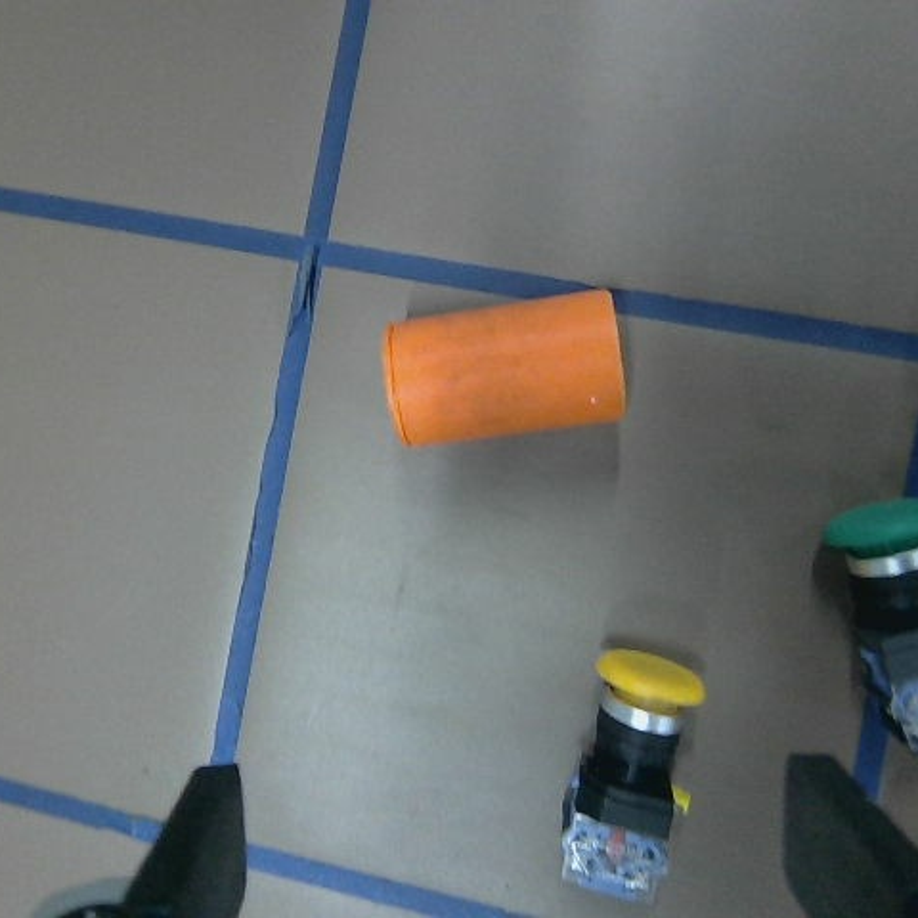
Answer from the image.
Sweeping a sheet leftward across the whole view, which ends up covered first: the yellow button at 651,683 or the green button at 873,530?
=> the green button
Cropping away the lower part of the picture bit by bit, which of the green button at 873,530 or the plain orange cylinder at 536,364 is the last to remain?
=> the plain orange cylinder
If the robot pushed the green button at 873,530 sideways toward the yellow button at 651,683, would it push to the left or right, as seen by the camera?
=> left
